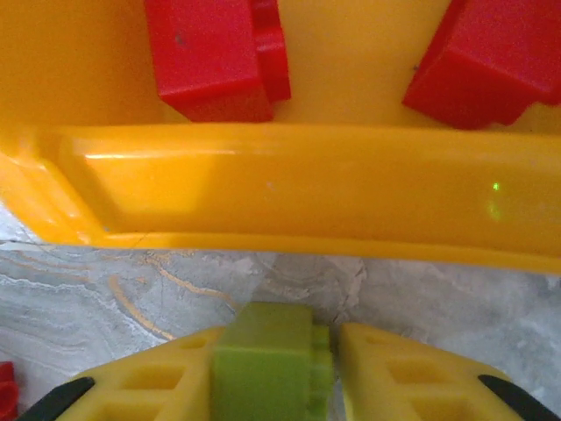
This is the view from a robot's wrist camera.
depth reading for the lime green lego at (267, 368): 0.066 m
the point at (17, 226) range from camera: 0.066 m
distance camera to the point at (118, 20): 0.071 m
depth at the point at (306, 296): 0.097 m
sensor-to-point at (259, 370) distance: 0.066 m
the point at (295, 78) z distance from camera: 0.092 m
